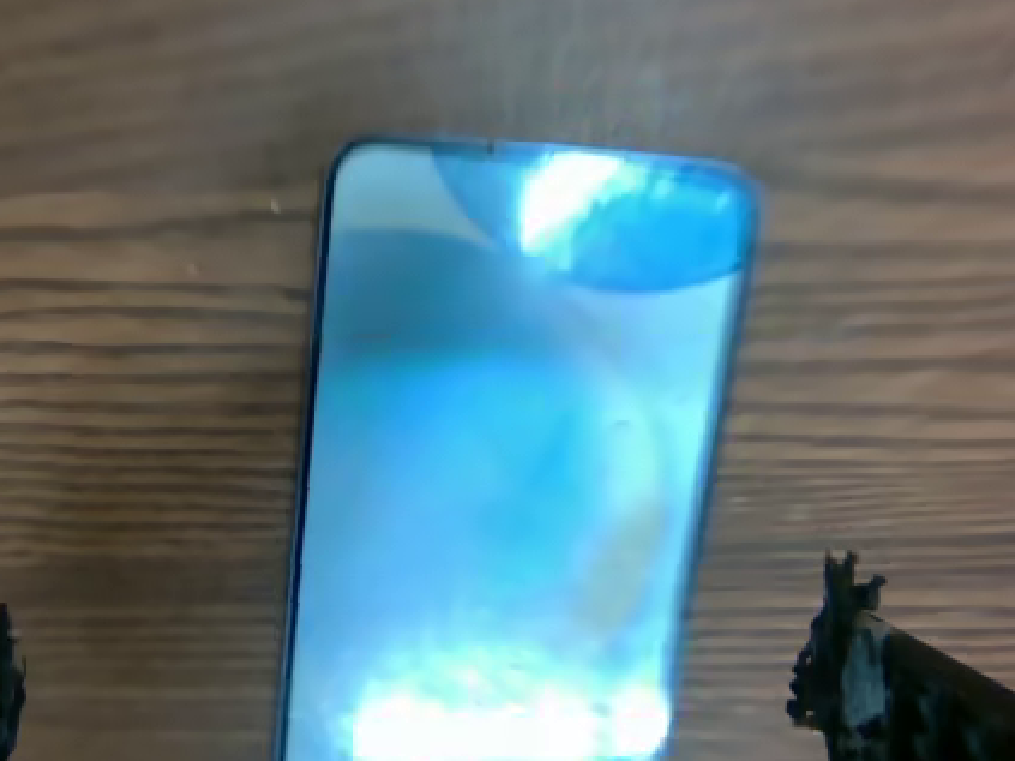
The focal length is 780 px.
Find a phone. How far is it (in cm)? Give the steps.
Position in the image: (531, 265)
Opposite edges: (302, 469), (706, 503)
Apparent span = sqrt((706 - 302)^2 + (503 - 469)^2) = 405 px
Actual span ≈ 7.6 cm
Distance = focal length * actual span / apparent span = 780 * 7.6 / 405 = 14.6 cm
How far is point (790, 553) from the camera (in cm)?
14.9
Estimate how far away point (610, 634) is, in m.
0.148
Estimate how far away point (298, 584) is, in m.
0.153
